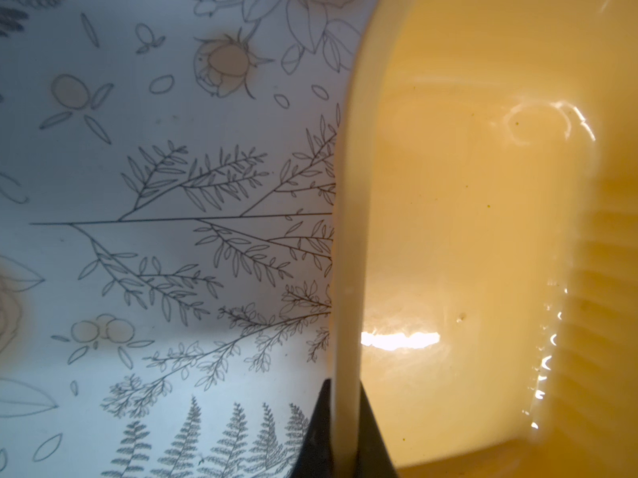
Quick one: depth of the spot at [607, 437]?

Around 12.6 cm.

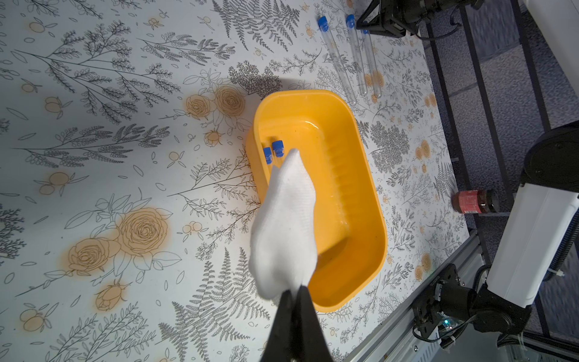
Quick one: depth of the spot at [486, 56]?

Around 56.0 cm.

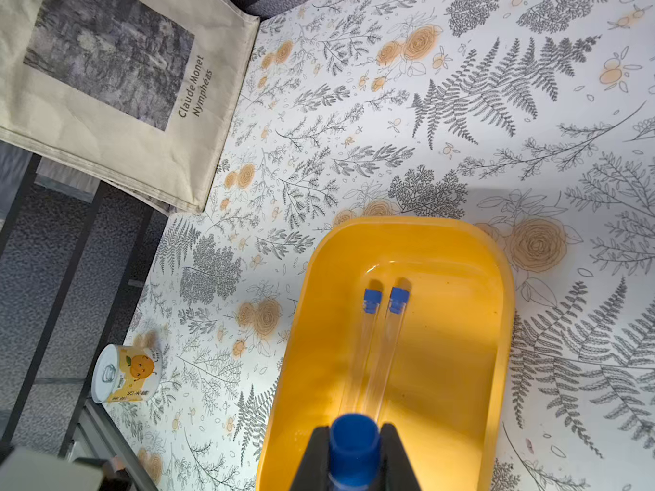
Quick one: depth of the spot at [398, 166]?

Around 33.2 cm.

